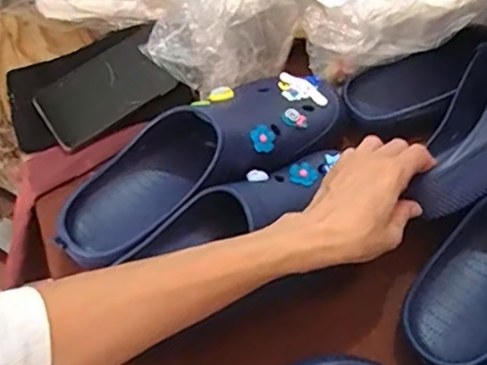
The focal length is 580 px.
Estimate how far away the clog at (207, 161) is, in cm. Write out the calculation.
Edges: (57, 244), (332, 87)
Physical size ≈ 29.5 cm
Size in pixels = √((332 − 57)² + (244 − 87)²) = 317 px
Depth = focal length × physical size / size in pixels = 580 × 29.5 / 317 = 54.0 cm
